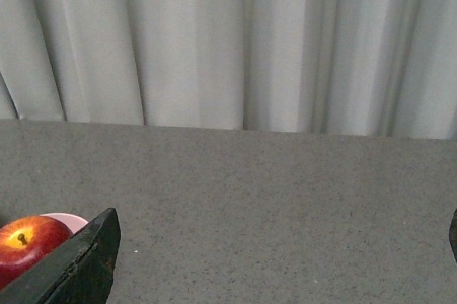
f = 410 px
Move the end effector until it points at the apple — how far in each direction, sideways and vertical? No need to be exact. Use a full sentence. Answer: The horizontal and vertical correction to target the apple is 0.20 m left and 0.20 m down.
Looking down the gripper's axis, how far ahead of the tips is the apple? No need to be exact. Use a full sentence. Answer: Depth-wise, along the approach, the apple lies in front of the fingers by 0.20 m.
